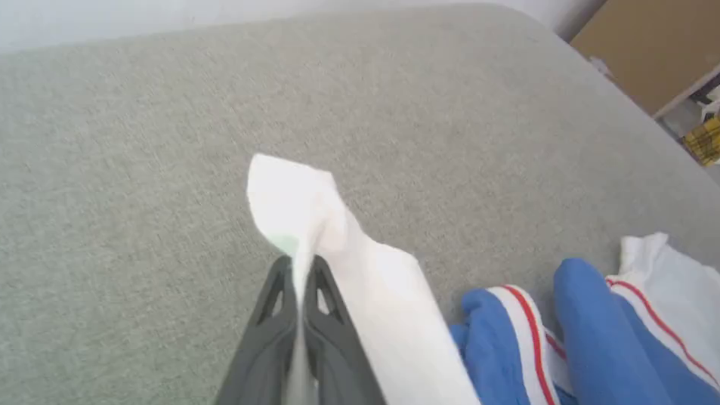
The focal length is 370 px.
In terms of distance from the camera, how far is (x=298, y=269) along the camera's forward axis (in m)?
0.09

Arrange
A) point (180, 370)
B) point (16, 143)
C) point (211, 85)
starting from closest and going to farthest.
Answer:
point (180, 370) → point (16, 143) → point (211, 85)

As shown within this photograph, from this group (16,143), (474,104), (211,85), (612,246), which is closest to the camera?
(16,143)

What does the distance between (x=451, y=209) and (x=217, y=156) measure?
151mm

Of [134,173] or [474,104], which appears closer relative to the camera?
[134,173]

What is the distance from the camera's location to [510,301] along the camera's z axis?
0.634ft

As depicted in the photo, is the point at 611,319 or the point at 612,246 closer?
the point at 611,319

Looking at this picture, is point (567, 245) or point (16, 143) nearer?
point (16, 143)

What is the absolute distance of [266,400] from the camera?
60mm

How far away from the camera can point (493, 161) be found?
0.31m

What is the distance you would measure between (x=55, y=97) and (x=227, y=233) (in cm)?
14.1

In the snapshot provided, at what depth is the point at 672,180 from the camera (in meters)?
0.39

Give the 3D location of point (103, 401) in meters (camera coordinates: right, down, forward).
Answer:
(-0.095, 0.075, 0.126)

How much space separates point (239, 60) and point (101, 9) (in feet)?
0.62

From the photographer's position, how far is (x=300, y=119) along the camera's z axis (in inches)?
10.14

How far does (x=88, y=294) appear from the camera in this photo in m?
0.14

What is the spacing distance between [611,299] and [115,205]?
0.26 m

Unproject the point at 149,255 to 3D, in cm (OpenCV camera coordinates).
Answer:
(-9.7, 2.5, 16.4)

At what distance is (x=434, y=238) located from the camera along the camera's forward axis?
0.767 feet

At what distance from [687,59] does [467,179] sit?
75.3 centimetres

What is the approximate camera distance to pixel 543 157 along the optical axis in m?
0.34

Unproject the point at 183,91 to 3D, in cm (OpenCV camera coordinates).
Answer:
(-11.7, -7.4, 24.1)

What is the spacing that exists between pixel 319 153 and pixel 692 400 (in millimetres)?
254
